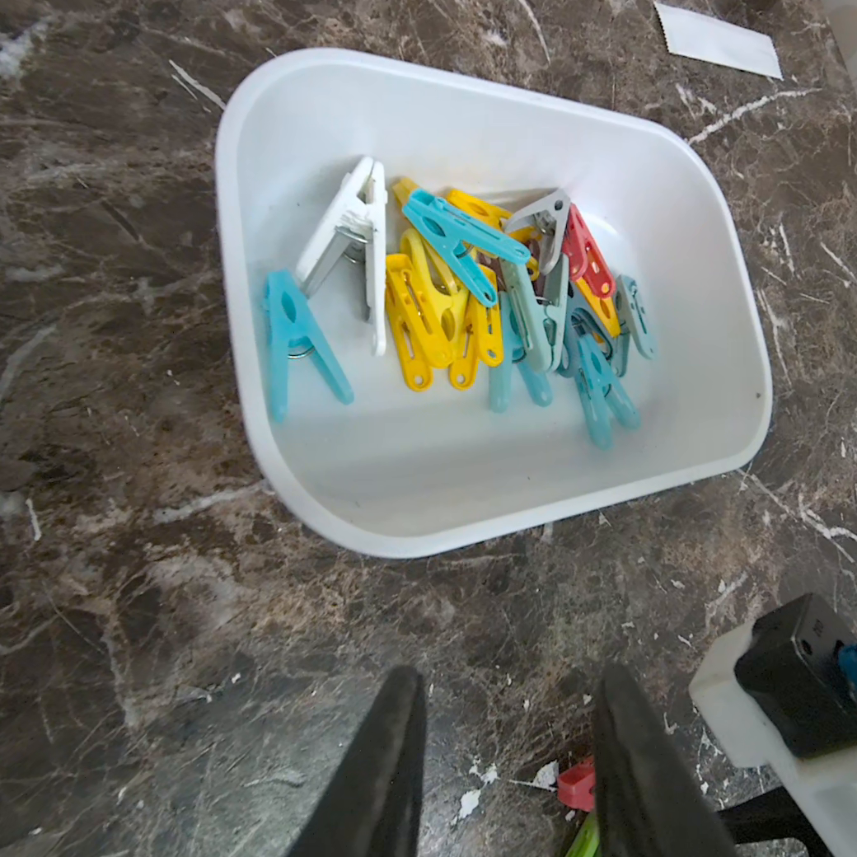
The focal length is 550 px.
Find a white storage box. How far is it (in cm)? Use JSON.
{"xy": [414, 475], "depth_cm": 23.7}
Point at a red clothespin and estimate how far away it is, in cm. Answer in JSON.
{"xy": [584, 255], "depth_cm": 28.0}
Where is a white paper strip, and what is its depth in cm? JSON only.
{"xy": [705, 39], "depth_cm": 44.3}
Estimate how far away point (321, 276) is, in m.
0.223
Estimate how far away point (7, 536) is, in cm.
16.9
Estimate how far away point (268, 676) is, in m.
0.196
